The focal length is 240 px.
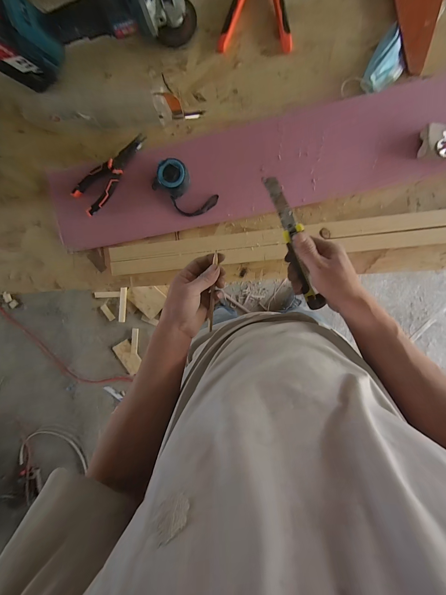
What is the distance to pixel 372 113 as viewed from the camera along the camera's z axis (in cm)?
44.3

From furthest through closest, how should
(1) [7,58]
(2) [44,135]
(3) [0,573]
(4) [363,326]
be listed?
(2) [44,135] > (1) [7,58] > (4) [363,326] > (3) [0,573]

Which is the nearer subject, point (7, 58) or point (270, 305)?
point (7, 58)

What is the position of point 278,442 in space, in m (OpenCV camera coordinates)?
(0.044, 0.114, 0.187)

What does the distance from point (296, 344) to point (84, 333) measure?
59.54 inches

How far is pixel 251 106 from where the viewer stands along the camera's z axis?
18.65 inches

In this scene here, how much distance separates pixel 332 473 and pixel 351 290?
216 mm

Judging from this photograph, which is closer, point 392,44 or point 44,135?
point 392,44

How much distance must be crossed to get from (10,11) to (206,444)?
681 millimetres

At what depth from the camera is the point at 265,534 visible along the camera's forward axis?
0.133 metres

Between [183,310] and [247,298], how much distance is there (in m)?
0.997

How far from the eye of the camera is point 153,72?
1.573 feet

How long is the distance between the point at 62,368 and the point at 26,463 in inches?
30.77

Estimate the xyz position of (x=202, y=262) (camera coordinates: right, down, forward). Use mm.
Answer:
(-32, -55, 374)

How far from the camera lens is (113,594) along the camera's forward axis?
0.433ft

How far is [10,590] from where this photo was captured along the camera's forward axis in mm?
170

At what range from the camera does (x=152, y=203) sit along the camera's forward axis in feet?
1.616

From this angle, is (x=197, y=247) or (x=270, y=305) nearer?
(x=197, y=247)

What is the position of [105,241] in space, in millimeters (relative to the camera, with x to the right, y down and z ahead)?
(-252, -119, 512)

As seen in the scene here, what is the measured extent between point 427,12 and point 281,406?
27.80 inches

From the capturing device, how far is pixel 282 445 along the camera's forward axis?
18.5 cm

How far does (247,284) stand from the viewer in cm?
130.6

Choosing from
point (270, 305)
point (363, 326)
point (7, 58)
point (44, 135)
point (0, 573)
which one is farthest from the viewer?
point (270, 305)
